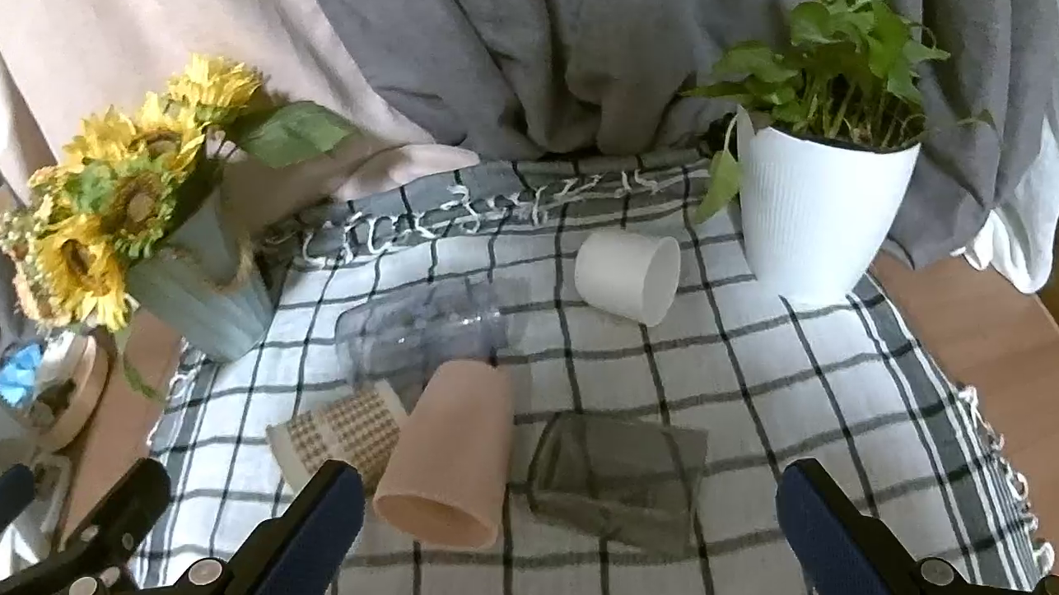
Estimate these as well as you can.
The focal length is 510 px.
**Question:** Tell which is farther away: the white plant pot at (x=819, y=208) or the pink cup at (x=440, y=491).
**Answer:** white plant pot

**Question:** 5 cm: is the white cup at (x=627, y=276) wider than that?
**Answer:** Yes.

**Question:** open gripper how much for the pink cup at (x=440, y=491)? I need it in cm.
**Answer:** 6.7

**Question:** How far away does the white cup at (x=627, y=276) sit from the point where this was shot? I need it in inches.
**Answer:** 14.0

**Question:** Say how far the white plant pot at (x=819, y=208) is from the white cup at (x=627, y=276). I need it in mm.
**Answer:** 143

